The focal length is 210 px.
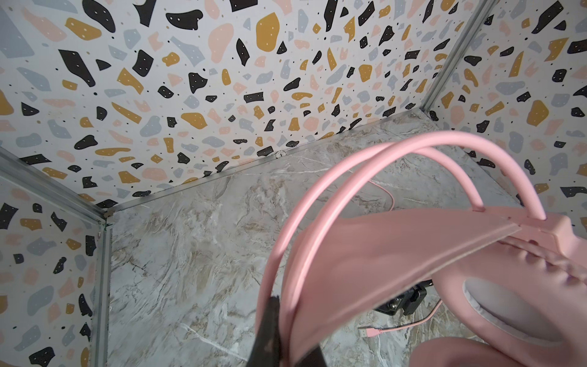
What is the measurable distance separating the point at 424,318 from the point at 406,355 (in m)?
0.086

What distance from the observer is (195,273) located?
0.512 meters

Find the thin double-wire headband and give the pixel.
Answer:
(349, 165)

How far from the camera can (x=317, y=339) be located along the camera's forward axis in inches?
2.45

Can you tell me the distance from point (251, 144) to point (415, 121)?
614 mm

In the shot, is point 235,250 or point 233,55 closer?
point 233,55

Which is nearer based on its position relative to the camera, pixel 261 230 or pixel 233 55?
pixel 233 55

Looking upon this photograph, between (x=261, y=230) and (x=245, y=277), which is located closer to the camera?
(x=245, y=277)

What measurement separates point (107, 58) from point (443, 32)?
0.843m

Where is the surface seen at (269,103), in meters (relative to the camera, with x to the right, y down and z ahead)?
(-0.056, -0.232, 0.570)

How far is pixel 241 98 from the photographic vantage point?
20.79 inches

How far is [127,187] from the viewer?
23.26 inches

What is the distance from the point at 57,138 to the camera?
430 millimetres

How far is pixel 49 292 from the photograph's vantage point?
435 mm

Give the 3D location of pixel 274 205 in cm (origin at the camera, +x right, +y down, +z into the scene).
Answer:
(-4.6, 3.3, 60.3)

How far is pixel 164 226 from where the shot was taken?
0.575 m

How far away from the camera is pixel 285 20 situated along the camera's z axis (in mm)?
434

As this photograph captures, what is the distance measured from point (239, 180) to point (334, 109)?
37.9 centimetres
